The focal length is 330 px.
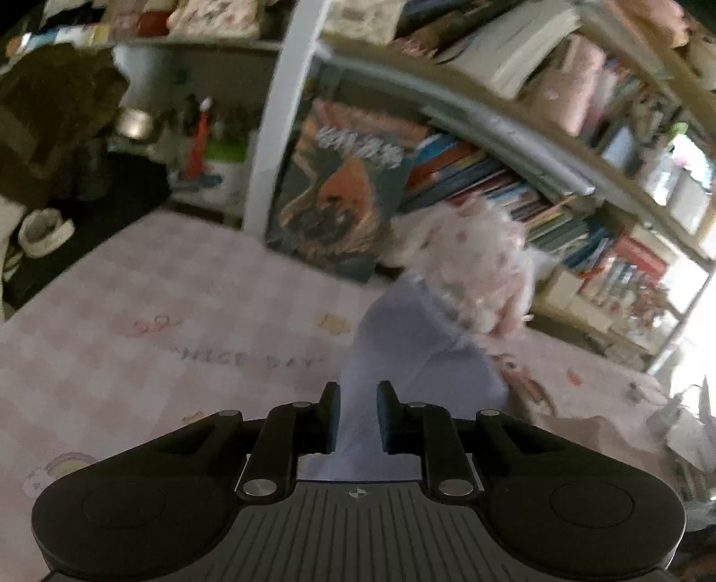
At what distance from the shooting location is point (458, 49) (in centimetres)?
36.9

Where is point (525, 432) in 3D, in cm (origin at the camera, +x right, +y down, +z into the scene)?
(4.5, 3.3, 7.9)

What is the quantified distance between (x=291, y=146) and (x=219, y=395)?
1.164 ft

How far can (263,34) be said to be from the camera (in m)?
0.377

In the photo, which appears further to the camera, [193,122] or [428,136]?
[193,122]

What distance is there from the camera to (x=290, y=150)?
1.439 ft

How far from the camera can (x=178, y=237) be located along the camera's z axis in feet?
1.431

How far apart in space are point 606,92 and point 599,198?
1.008 feet

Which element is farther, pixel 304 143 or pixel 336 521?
pixel 304 143

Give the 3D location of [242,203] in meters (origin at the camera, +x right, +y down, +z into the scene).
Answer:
(-0.206, -0.189, 0.551)

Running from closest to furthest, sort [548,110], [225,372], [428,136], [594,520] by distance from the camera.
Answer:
1. [594,520]
2. [225,372]
3. [548,110]
4. [428,136]

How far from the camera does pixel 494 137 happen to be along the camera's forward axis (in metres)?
0.424

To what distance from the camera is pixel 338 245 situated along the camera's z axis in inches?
17.95

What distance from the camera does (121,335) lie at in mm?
270

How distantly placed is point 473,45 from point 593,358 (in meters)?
0.599

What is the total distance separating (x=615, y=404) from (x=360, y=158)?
0.583m

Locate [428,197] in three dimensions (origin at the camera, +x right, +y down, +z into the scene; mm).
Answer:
(116, -184, 525)

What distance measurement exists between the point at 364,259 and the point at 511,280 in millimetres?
208

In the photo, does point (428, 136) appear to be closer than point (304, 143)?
No

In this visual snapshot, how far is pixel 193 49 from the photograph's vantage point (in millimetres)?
543

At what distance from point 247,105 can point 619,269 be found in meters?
0.874

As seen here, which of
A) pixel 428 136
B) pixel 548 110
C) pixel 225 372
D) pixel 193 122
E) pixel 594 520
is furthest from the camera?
pixel 193 122

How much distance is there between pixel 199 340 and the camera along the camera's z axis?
1.001 feet
